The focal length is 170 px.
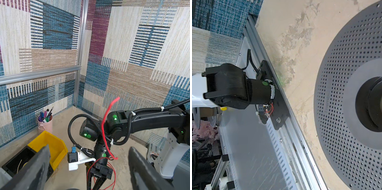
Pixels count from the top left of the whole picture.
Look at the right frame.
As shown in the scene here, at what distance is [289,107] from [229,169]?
1.751 ft

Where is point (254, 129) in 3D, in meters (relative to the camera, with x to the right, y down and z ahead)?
(-0.102, 0.111, 0.590)

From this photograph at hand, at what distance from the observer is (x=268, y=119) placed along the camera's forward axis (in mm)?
508

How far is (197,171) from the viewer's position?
112.05 inches

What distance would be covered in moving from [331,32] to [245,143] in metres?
0.493

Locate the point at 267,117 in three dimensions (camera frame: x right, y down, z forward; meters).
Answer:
(-0.051, 0.063, 0.514)

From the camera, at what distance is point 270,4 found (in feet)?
1.725

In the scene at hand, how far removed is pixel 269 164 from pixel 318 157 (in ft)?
0.709

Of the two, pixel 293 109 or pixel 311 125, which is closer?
pixel 311 125

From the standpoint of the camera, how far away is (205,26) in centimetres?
66.3

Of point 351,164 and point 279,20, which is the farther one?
point 279,20

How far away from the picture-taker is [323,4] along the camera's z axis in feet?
1.095

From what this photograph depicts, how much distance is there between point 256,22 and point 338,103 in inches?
19.38

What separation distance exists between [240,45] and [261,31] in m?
0.204

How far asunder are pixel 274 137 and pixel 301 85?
17.5cm

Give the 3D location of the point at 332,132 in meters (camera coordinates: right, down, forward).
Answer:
(0.060, 0.045, 0.209)

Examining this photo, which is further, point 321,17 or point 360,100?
point 321,17

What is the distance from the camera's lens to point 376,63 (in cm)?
16.1

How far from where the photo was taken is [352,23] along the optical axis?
19.1cm

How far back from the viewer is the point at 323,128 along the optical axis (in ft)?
0.737

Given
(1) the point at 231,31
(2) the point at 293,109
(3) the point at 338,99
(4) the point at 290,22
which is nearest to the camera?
(3) the point at 338,99

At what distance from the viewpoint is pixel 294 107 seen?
0.403m

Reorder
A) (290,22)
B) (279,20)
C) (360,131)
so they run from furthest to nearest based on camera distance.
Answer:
(279,20) > (290,22) > (360,131)
